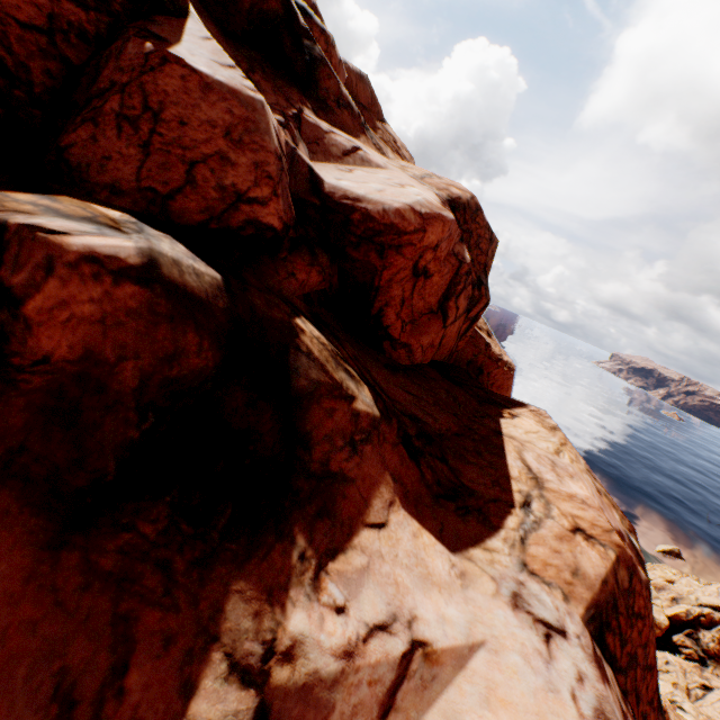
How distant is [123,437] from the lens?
5.82 m

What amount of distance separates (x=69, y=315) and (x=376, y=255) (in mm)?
8024

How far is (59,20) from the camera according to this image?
818 cm

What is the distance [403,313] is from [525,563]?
27.6 ft

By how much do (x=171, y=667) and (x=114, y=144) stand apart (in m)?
9.72

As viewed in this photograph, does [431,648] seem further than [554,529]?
No

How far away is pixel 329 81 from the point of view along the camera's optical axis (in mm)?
15914

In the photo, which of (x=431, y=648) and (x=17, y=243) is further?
(x=431, y=648)

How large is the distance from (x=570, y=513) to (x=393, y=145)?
28.6 m

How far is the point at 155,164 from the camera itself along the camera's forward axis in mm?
8016

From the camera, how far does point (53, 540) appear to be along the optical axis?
15.9 ft

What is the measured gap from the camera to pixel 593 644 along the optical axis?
7836 mm

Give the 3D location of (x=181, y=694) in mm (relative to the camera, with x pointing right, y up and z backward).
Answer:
(-2283, -4285, -4609)

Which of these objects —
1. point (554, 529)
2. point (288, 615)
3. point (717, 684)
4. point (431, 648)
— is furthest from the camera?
point (717, 684)

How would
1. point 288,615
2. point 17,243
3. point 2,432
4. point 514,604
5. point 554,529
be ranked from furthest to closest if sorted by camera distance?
1. point 554,529
2. point 514,604
3. point 288,615
4. point 2,432
5. point 17,243

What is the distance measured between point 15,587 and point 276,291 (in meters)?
6.99

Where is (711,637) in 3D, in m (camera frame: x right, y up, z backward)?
(25.51, -20.12, -26.12)

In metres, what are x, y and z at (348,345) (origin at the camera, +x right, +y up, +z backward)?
(-0.37, 0.44, -11.24)

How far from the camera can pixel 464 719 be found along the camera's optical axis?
598cm

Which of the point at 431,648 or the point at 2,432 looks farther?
the point at 431,648

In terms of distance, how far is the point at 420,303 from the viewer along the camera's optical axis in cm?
1404

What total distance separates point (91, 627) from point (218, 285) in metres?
5.35

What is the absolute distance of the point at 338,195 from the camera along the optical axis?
1116 cm
